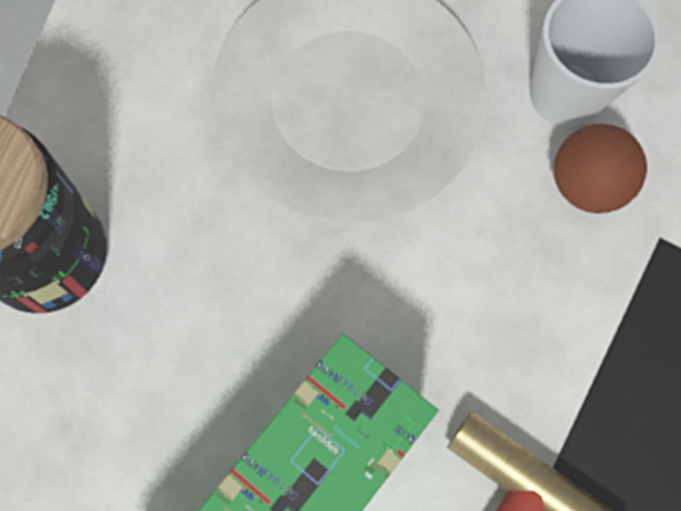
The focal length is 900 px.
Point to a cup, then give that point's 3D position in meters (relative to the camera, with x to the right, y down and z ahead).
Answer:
[591,50], at (0.166, -0.136, 0.595)

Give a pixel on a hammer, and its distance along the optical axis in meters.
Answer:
(527, 507), 0.515 meters

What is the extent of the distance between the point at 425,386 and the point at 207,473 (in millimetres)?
142

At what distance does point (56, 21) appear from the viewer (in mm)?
615

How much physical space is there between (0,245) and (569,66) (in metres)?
0.39

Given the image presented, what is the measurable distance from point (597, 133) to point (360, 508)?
0.880 feet

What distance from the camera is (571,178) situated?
21.73 inches

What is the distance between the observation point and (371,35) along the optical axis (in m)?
0.61

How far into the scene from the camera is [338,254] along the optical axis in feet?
1.90

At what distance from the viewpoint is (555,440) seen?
55.1cm

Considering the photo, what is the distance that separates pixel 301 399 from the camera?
0.46m

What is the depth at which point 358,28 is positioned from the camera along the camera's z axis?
615 mm

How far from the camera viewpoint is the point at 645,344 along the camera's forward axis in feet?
1.86

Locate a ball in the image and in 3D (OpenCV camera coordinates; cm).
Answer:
(600,168), at (15.6, -5.2, 54.1)

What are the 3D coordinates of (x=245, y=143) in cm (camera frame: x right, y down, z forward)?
(-6.2, -7.3, 58.1)

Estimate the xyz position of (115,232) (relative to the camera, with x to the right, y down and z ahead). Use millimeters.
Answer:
(-145, -15, 577)

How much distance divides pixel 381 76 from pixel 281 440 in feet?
0.89
